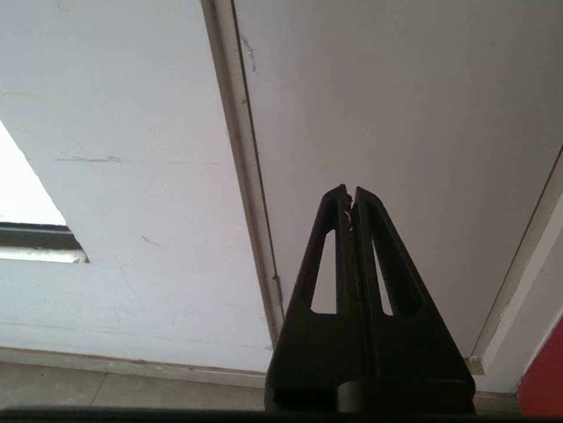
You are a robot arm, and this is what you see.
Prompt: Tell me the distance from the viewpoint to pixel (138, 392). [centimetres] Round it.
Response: approximately 118 cm

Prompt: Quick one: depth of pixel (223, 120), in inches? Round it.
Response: approximately 24 in

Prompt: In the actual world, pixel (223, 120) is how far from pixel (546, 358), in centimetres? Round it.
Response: approximately 81 cm

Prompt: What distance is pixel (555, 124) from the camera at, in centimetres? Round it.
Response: approximately 50 cm

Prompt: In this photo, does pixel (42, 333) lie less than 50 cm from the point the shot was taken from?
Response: no

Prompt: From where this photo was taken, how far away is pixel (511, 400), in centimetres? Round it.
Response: approximately 96 cm

